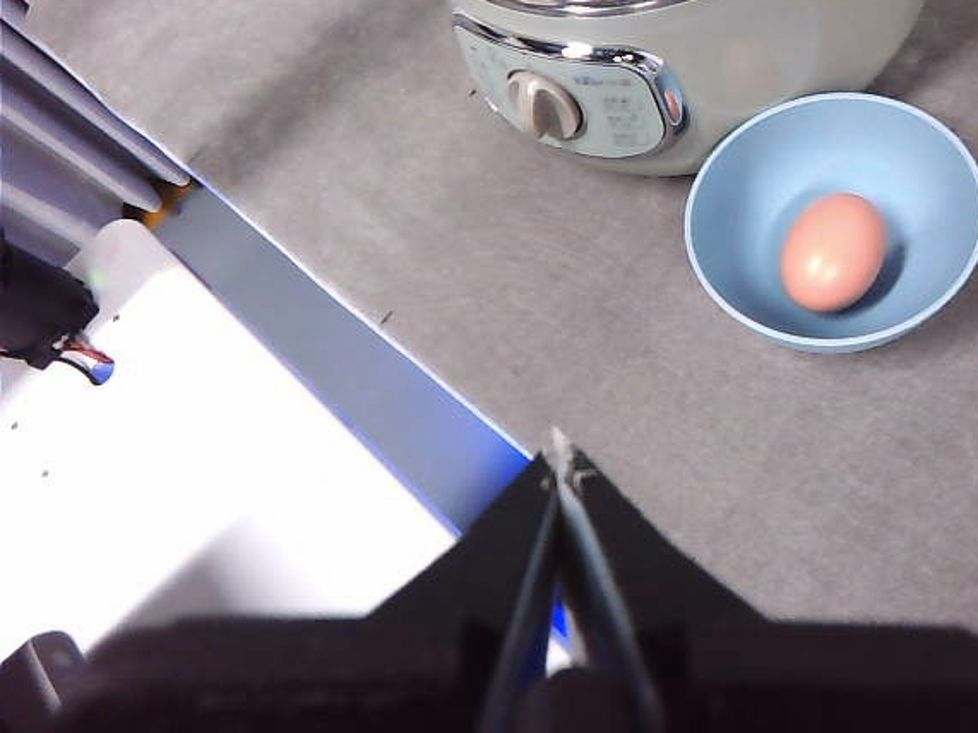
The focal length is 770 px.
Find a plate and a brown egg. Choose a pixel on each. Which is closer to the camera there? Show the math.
Plate: at (737, 202), depth ≈ 37.4 cm
Brown egg: at (834, 250), depth ≈ 33.6 cm
Comparison: 33.6 < 37.4
Answer: brown egg
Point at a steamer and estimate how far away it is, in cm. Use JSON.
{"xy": [720, 65], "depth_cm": 32.5}
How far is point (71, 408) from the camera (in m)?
0.496
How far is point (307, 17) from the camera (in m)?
0.571
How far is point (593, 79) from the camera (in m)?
0.328
